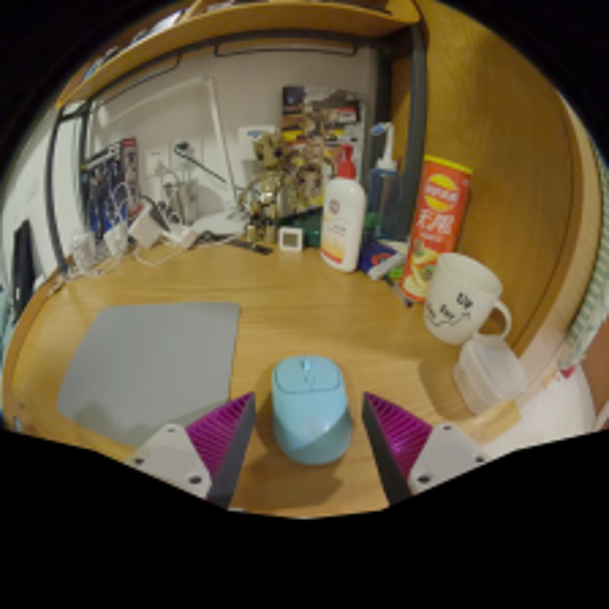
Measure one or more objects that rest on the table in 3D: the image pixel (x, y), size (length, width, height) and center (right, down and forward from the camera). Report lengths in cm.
- blue computer mouse: [308, 395]; [9.3, 5.9, 3.5]; [0.4, 8.8, 18.4] cm

